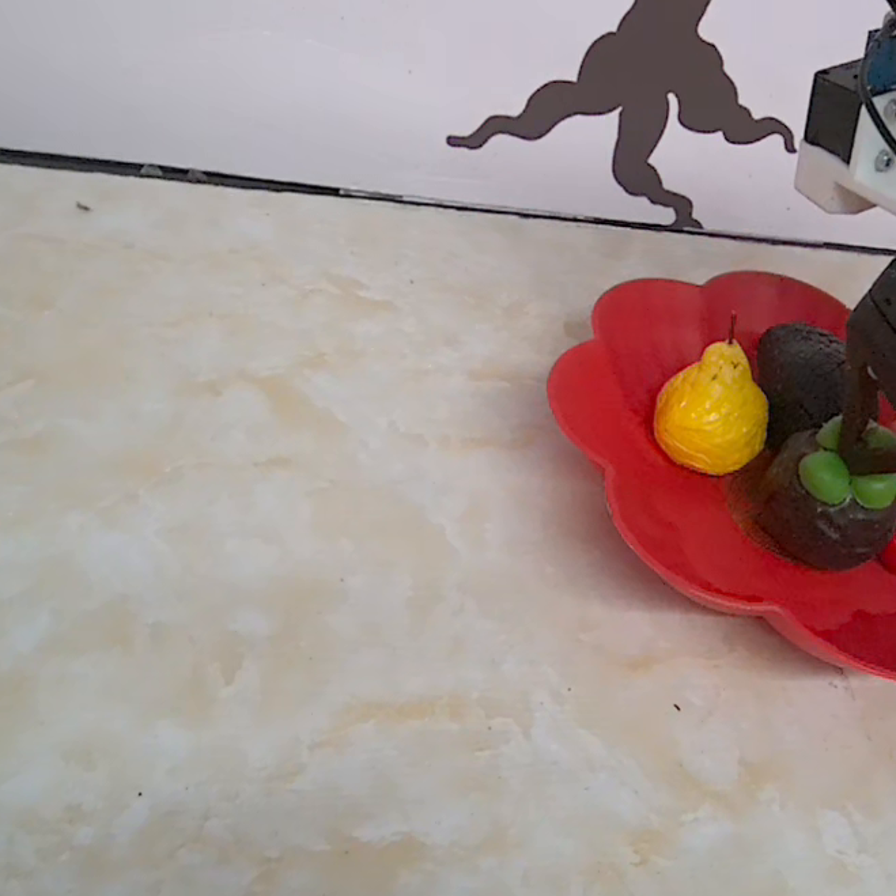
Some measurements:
To pick up the dark green-capped fruit seen at 825,514, how wide is it across? Tell me briefly.
Just about 0.059 meters.
